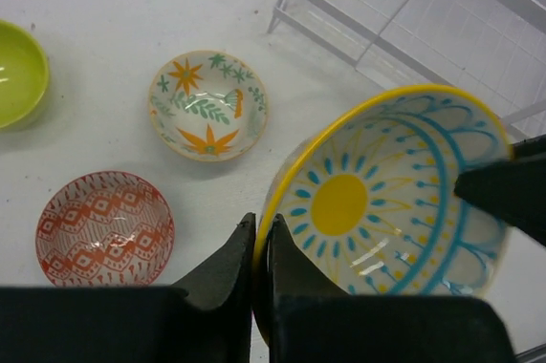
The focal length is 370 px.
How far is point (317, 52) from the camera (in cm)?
48.2
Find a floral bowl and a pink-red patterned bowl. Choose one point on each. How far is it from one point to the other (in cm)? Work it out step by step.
Floral bowl: pixel (208, 97), depth ~ 42.6 cm
Pink-red patterned bowl: pixel (106, 231), depth ~ 37.6 cm
Difference in the image plane ~ 17.4 cm
Depth difference = 42.6 - 37.6 = 5.0 cm
Straight-line distance = sqrt(difference in the image plane**2 + depth difference**2) = sqrt(17.4**2 + 5.0**2) = 18.1 cm
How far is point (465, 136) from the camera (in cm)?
15.2
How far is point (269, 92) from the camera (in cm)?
45.6
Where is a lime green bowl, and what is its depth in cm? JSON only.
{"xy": [9, 62], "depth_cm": 37.2}
